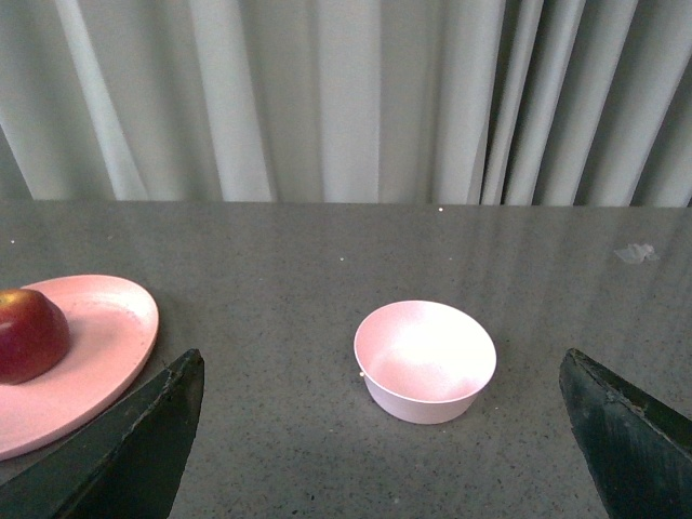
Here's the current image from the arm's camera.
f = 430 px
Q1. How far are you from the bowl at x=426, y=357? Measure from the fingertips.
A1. I estimate 346 millimetres.

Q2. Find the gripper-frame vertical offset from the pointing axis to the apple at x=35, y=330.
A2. The gripper should go 178 millimetres down.

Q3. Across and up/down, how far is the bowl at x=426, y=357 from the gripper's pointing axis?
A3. Move the gripper 71 millimetres right and 227 millimetres down.

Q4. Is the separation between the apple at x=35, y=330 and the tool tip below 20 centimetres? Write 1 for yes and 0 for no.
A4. 0

